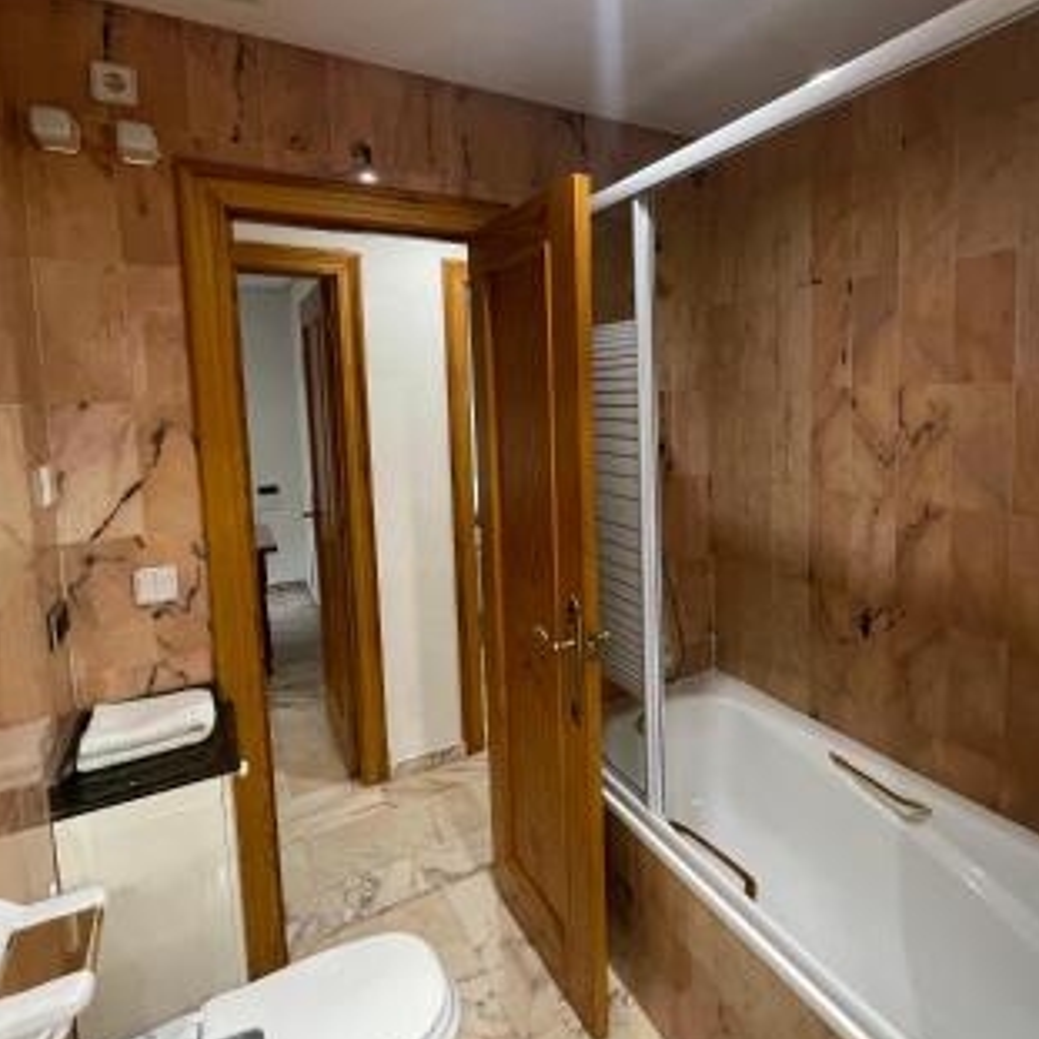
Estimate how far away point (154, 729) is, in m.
1.52
